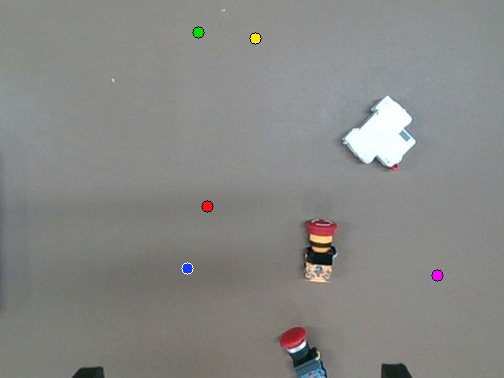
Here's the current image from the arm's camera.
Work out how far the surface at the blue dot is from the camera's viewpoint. I'd estimate 63.5 centimetres.
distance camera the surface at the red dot Around 62.5 centimetres.
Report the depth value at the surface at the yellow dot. Somewhere near 59.8 centimetres.
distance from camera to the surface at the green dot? It's roughly 60.3 centimetres from the lens.
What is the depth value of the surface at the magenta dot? Somewhere near 61.0 centimetres.
